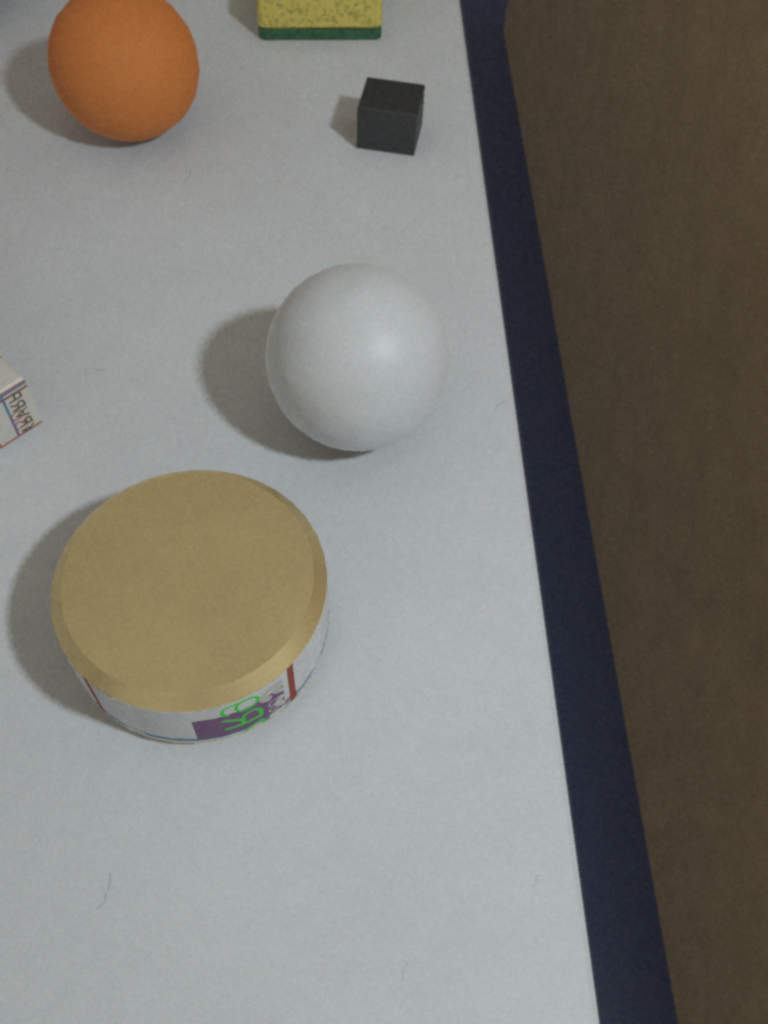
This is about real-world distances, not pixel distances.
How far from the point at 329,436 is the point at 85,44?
0.219 meters

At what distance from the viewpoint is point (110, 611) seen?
290mm

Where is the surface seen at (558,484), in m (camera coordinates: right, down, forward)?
(0.246, -0.039, 1.368)

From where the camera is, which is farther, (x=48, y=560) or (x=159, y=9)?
(x=159, y=9)

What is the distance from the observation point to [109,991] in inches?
10.49

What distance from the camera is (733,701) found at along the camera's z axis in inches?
33.52

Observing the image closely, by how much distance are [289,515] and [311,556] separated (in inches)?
0.66

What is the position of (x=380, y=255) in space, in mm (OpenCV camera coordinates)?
(-2, -113, 427)

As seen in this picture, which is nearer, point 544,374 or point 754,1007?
point 754,1007

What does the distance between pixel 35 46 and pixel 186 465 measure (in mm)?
286

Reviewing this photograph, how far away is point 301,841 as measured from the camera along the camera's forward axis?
0.290 meters

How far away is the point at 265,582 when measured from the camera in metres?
0.297

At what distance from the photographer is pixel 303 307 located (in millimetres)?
325

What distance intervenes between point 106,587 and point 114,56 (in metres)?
0.250

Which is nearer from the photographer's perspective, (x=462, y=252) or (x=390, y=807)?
(x=390, y=807)

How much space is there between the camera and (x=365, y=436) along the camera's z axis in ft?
1.096

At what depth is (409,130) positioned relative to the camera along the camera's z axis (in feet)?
1.485
